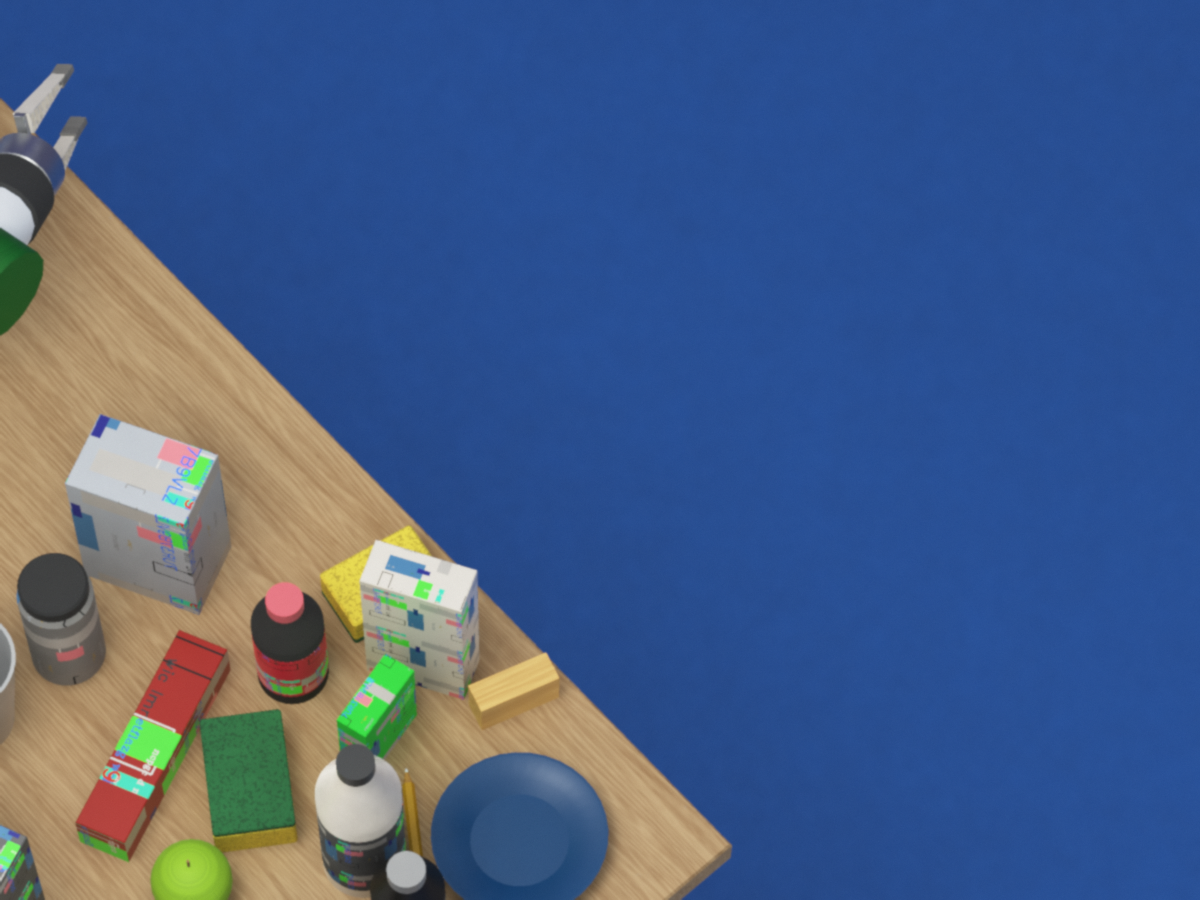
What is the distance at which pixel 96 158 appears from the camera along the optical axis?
447.2 centimetres

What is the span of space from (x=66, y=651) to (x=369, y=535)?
285mm

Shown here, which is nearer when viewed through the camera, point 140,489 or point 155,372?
point 140,489

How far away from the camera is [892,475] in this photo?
14.108 feet

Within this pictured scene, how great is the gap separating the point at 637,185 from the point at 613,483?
37.6 cm

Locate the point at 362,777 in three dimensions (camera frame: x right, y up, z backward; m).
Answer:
(-0.180, -0.248, -3.037)

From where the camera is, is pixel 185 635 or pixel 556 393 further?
pixel 556 393

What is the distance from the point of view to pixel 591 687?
4.177 m

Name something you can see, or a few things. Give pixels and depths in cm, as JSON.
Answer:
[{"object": "pencil", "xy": [411, 815], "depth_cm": 322.3}, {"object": "box", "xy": [421, 617], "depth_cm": 316.7}]

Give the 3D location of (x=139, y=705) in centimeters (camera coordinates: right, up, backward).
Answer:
(-37.1, -20.6, -322.9)

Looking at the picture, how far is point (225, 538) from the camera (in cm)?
331.4

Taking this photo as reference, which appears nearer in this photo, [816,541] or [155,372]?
[155,372]

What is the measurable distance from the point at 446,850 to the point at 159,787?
236 mm

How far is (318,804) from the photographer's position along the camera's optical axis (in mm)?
3087

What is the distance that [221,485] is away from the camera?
3242 millimetres

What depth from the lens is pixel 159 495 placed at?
10.431ft

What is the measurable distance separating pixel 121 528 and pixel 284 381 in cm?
113.3

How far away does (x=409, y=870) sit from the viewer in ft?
10.068
